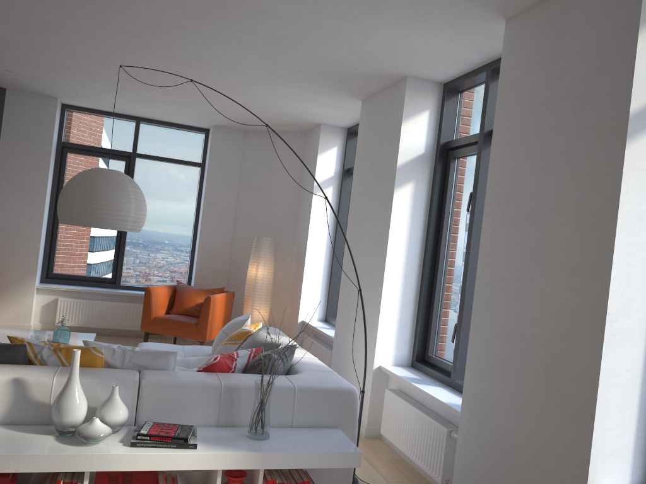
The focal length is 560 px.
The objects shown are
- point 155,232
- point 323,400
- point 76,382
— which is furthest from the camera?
point 155,232

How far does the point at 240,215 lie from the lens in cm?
780

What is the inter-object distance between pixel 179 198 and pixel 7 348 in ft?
17.4

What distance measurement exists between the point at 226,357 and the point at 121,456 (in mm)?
943

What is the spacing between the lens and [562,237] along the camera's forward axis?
8.89ft

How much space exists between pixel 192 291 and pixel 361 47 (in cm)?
402

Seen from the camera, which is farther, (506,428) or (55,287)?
(55,287)

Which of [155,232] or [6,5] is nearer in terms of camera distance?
[6,5]

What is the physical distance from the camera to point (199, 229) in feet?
25.5

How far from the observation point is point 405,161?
463 cm

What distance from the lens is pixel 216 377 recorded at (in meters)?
3.11

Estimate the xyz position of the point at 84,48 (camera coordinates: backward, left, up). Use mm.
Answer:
(-4912, 2091, 1698)

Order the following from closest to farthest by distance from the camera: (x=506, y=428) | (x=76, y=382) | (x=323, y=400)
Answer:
(x=76, y=382)
(x=506, y=428)
(x=323, y=400)

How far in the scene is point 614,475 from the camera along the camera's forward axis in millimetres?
2446

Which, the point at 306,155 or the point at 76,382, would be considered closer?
the point at 76,382

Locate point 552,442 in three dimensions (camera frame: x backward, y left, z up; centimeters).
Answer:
(-262, -108, -94)

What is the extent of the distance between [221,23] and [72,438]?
2.84m

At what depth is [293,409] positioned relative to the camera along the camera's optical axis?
311 cm

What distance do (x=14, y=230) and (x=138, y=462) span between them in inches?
217

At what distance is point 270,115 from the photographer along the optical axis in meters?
6.69

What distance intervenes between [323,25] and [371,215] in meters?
1.79

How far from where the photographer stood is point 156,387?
2.90 m

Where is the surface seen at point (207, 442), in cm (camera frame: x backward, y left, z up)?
(-274, 57, -98)
